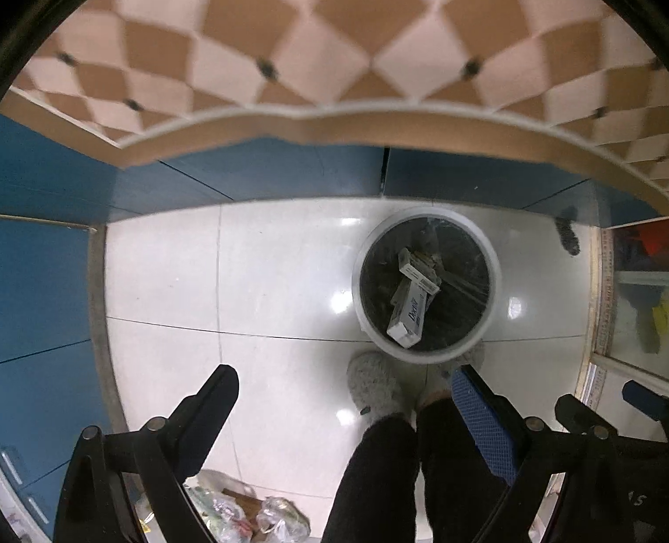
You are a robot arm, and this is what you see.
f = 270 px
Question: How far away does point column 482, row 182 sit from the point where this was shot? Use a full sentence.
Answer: Point column 482, row 182 sits 15.9 inches from the camera.

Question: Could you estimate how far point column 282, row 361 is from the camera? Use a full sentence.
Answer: The estimated depth of point column 282, row 361 from the camera is 26.6 inches.

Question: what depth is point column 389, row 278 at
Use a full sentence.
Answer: In camera coordinates, point column 389, row 278 has a depth of 22.3 inches.

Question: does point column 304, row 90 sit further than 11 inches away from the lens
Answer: No

